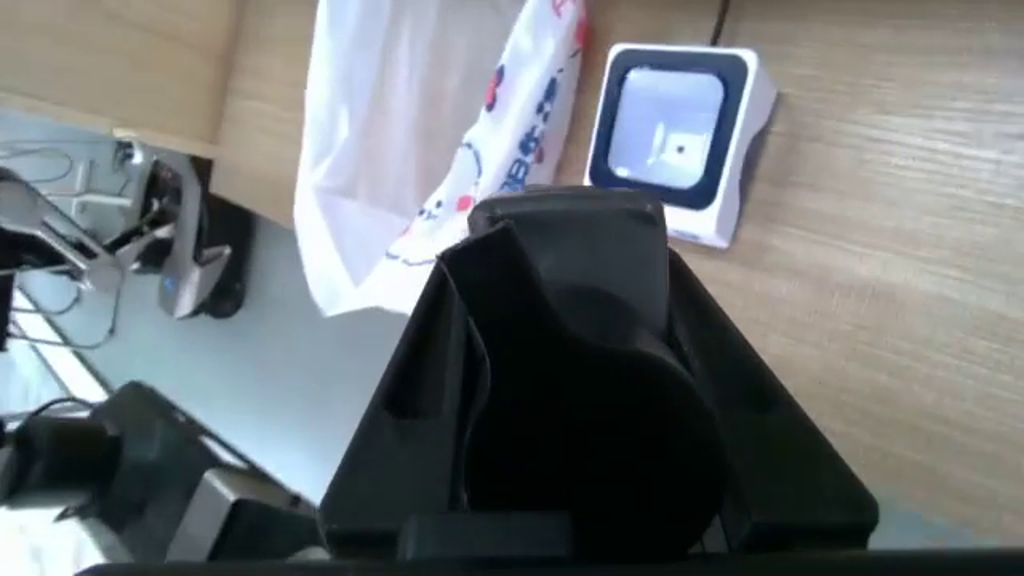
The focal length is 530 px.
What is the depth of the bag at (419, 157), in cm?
42.4
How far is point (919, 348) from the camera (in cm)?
29.3
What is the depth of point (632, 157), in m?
0.333
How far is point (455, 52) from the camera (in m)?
0.469
